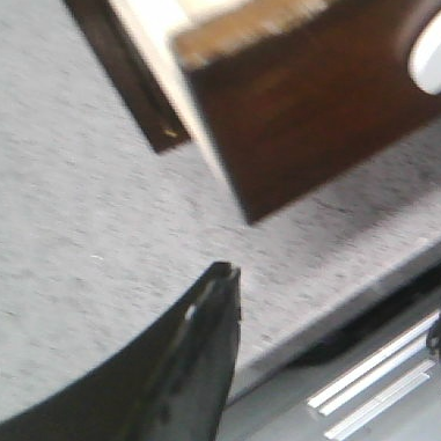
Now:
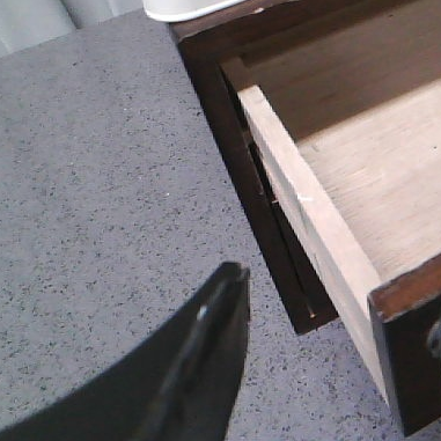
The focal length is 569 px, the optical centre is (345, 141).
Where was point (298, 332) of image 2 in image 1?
[158, 152]
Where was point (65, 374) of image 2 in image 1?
out of view
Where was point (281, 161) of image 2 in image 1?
out of view
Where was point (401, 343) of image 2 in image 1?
[215, 103]
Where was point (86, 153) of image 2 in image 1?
out of view
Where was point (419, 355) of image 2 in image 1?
[244, 124]
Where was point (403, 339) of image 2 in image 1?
[217, 98]
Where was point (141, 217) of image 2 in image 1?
out of view
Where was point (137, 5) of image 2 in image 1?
out of view
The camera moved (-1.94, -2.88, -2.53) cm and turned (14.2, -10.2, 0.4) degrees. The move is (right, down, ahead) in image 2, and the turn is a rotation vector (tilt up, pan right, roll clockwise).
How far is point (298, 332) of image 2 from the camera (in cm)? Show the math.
In image 1: (158, 152)
Lens distortion: small
With the camera's turn undone = (158, 152) rotated by (-14.2, 10.2, -0.4) degrees = (262, 295)
Shift in y = 295 − 332 = -37 px
Pixels from centre = 295 − 141 = 154 px
Depth = (focal length × move down − pixels from centre × move ahead) ÷ shift = (569 × (-2.88) − 154 × (-2.53)) ÷ (-37) = (-1638.72 − (-389.62)) ÷ (-37) = -1249.1 ÷ (-37) = 33.8 cm
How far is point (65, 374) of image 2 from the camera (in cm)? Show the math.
In image 1: out of view, so can't triangulate
Estimated depth ≈ 35.1 cm
